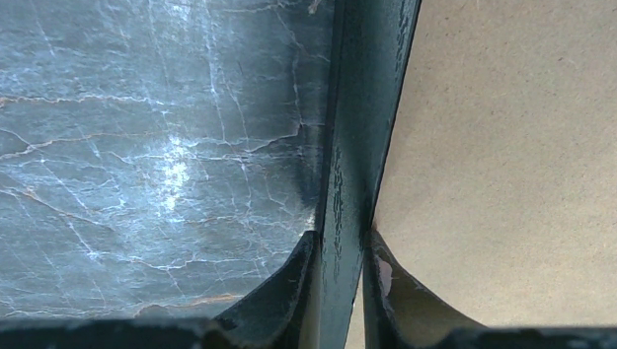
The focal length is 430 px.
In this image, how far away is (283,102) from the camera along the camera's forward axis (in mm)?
120

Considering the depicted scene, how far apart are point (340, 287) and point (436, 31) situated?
0.371 feet

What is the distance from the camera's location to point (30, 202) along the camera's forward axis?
0.147 meters

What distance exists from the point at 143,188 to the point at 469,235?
0.378 ft

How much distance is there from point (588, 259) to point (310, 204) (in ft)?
0.384

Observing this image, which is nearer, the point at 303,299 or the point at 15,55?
the point at 303,299

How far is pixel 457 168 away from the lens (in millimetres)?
132

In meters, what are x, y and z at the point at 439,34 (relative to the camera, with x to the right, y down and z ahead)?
(0.032, -0.034, 0.102)

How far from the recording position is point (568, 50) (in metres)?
0.102

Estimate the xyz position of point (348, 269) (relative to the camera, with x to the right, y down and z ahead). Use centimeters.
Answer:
(1.6, 3.8, 16.9)

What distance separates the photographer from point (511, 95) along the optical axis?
11.2cm

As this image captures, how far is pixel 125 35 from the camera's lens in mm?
106

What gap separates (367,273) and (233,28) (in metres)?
0.069

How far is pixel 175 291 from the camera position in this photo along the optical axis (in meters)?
0.190

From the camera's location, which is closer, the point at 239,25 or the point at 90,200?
the point at 239,25

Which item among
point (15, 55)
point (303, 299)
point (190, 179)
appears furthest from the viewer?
point (190, 179)

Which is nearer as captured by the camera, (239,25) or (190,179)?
(239,25)

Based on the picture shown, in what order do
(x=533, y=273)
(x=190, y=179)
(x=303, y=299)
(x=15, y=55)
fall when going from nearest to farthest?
(x=303, y=299)
(x=15, y=55)
(x=190, y=179)
(x=533, y=273)

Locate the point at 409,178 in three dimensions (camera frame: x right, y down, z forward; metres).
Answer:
(0.033, 0.001, 0.136)

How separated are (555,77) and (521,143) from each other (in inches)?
0.90

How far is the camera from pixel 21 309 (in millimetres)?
196

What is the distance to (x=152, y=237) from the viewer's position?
0.162 m
